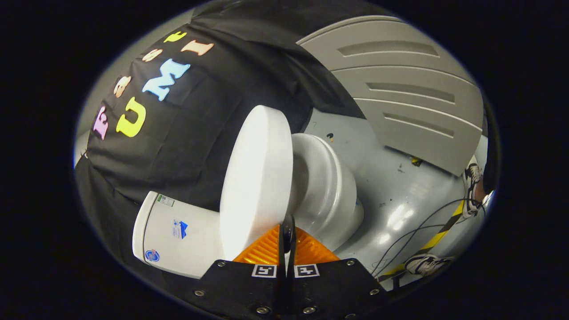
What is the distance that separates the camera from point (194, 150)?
34.55 inches

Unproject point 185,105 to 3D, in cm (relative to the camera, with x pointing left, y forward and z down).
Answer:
(73.1, 73.0, -45.9)

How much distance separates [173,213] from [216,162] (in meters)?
0.674

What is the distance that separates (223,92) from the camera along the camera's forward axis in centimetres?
83.8

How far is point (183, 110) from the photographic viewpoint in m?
0.738

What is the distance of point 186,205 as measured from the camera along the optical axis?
0.425 meters

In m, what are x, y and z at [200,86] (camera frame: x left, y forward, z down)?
(0.633, 0.729, -0.626)

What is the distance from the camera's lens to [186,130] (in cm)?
80.3

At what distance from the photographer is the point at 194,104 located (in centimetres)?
76.7

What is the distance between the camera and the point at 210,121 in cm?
87.3

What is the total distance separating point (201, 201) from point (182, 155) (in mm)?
467

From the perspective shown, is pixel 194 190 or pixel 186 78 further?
pixel 194 190

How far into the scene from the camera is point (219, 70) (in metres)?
0.741

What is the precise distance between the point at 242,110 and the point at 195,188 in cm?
79.7

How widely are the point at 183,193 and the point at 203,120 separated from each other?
2.232ft

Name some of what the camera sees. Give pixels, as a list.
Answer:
- thick white lid [255, 178]
- grey slotted panel [400, 98]
- shiny grey floor [391, 191]
